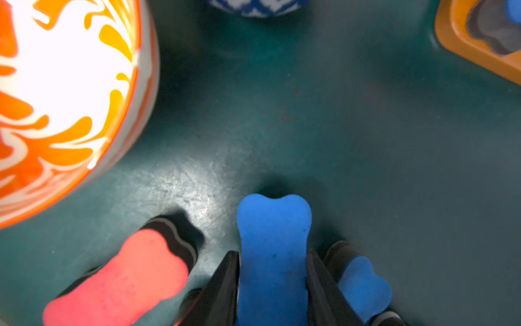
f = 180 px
- finger-to-glazed orange bowl near (56, 84) gap (centimeters): 14.0
